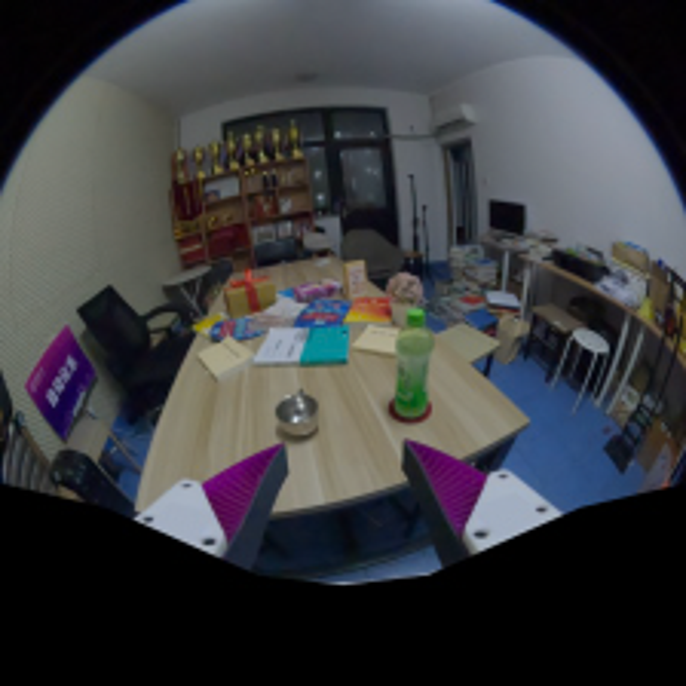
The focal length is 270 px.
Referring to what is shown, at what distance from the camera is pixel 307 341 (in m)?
0.792

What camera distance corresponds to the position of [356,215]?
3.269 meters

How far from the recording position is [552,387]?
152.4 cm

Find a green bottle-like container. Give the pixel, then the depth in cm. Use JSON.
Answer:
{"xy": [411, 359], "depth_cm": 43.4}

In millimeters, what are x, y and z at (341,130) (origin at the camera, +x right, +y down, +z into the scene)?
(-42, -2749, 2659)

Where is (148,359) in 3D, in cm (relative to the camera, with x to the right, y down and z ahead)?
(-118.3, 11.1, 128.9)

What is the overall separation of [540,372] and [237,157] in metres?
3.755

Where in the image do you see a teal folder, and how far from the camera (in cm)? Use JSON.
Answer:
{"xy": [326, 344], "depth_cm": 76.6}

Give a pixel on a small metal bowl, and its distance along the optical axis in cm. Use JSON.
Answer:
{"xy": [298, 411], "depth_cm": 51.2}

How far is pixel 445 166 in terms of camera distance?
10.064ft

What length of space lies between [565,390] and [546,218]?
1.546 metres

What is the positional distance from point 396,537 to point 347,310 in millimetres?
955

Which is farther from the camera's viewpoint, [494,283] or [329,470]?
[494,283]

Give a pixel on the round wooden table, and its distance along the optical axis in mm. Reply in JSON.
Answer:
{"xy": [338, 430], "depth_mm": 498}

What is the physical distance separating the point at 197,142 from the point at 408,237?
318.6 cm

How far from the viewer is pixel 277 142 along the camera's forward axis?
242.8 cm

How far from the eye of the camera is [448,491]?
8.9 centimetres

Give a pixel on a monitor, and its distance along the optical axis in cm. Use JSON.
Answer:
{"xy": [506, 222], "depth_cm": 228.2}

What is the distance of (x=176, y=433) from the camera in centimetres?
48.7

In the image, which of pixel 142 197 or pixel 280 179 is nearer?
pixel 142 197

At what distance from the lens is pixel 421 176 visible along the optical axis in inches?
124.65

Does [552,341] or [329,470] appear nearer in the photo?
[329,470]
